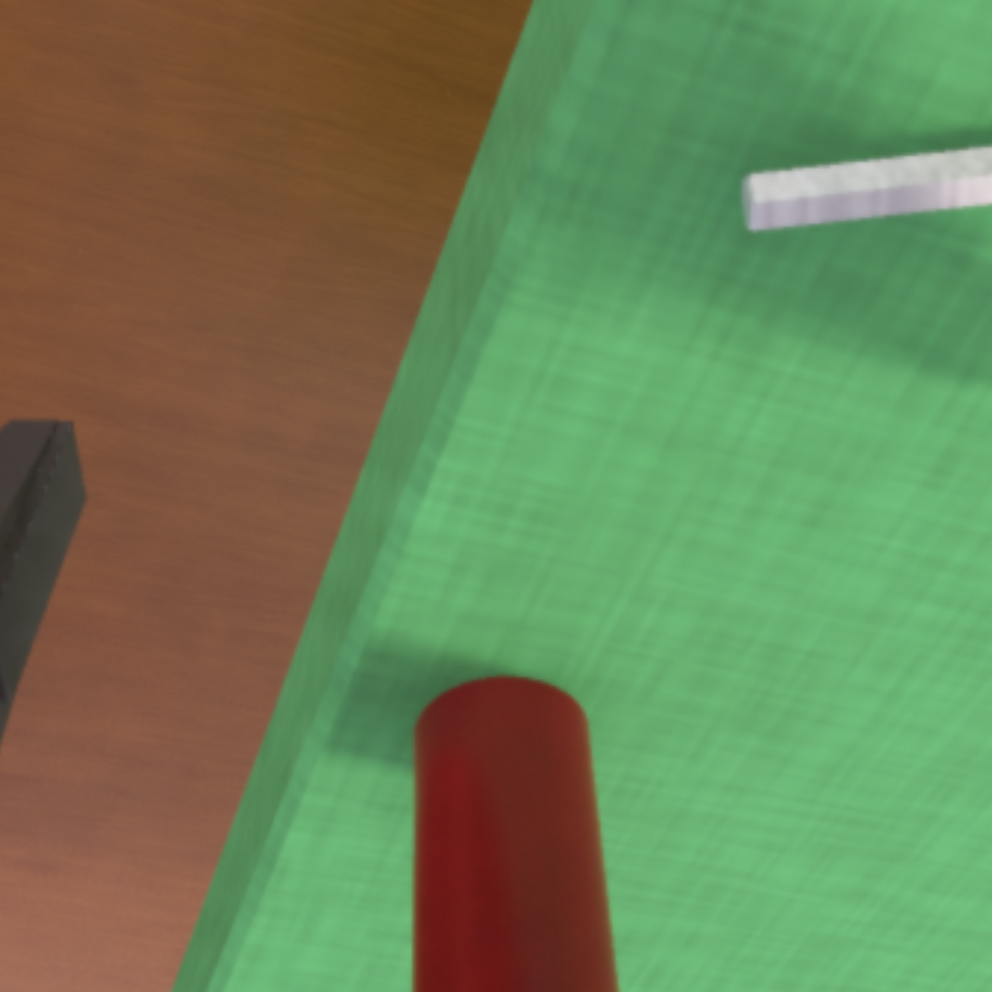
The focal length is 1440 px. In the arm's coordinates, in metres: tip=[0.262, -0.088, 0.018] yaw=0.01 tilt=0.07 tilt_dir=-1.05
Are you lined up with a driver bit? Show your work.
Driver bit: pixel (940, 181)
Spot straight below the gripper: (572, 385)
Offset right in the image ≈ 0.031 m
Offset up in the image ≈ 0.026 m
Image right, in the arm's axes = (cos(yaw), sin(yaw)) = (cos(0.01), sin(0.01)) = (1.000, 0.010)
Image up, in the arm's axes = (-sin(yaw), cos(yaw)) = (-0.010, 1.000)
Move = offset right × image right + offset up × image up = 0.031 × (1.000, 0.010) + 0.026 × (-0.010, 1.000) = (0.031, 0.026) m
Target = tip + move = (0.262, -0.088) + (0.031, 0.026) = (0.293, -0.062) m
Length of the move = √(0.031² + 0.026²) = 0.040 m
Lined up (within 0.02 m)? 0.040 ≥ 0.02, so no
